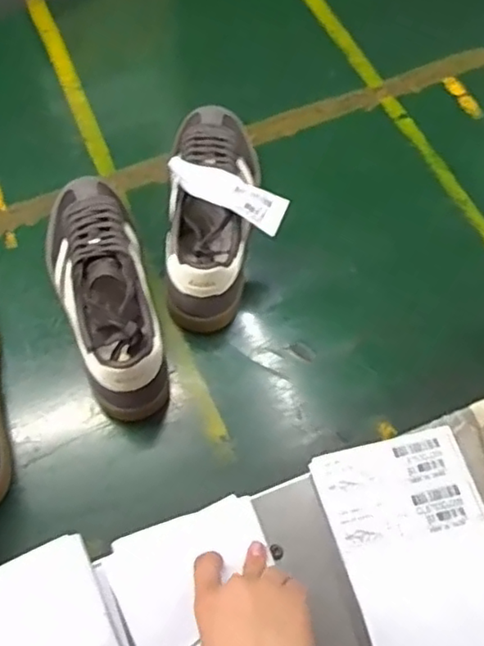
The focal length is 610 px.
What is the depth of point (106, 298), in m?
0.549
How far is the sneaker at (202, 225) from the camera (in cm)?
63.5
